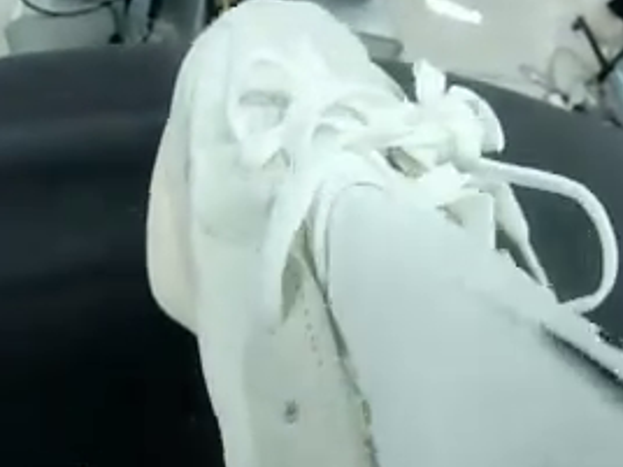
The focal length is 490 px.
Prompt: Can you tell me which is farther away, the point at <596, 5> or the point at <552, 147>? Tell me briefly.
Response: The point at <596, 5>.

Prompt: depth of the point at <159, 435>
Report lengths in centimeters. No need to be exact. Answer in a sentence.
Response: It's about 15 centimetres away.

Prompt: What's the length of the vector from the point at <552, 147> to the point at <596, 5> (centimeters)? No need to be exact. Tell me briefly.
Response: Estimated: 274 centimetres.

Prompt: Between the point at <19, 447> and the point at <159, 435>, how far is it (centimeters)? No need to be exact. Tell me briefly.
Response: Approximately 5 centimetres.

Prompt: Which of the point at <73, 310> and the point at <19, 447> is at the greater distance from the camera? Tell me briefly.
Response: Looks like the point at <73, 310>.

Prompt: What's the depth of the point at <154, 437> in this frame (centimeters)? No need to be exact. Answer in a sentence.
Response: It's about 15 centimetres away.

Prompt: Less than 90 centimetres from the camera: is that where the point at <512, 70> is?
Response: No

